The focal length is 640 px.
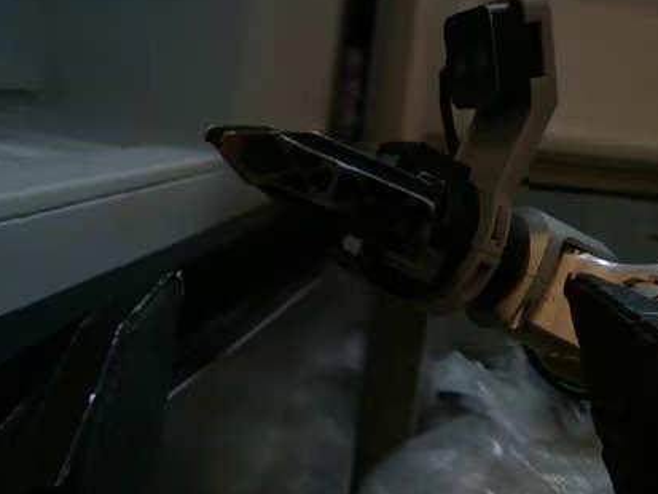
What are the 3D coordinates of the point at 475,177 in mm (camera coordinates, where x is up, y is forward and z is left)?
(30, 272, -63)

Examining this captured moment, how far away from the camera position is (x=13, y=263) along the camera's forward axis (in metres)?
0.211

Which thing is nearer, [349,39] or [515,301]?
[515,301]

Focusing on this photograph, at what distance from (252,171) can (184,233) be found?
61mm

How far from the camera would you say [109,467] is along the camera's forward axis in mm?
73

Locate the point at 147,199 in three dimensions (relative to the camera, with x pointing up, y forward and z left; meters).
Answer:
(0.020, 0.269, 0.077)

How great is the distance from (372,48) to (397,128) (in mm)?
74

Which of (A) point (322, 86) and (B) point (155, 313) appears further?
(A) point (322, 86)

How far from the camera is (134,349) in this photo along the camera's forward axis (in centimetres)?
8.3

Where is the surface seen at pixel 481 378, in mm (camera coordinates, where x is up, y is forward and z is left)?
(-152, 748, -178)

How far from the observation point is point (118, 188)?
25.5 cm

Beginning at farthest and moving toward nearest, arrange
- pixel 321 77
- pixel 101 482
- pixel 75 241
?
pixel 321 77, pixel 75 241, pixel 101 482

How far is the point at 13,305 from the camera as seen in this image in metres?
0.212

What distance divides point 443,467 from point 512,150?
473 millimetres

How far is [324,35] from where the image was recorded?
1.780 ft

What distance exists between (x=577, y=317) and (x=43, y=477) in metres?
0.081

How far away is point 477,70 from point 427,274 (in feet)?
0.288

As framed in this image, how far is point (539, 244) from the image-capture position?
285 millimetres

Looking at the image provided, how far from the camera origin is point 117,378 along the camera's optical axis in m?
0.076

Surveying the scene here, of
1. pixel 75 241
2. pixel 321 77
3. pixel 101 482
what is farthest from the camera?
pixel 321 77

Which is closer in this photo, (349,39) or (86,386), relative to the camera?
(86,386)

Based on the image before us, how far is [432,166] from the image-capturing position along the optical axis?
0.895 ft

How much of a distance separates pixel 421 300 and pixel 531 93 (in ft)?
0.324
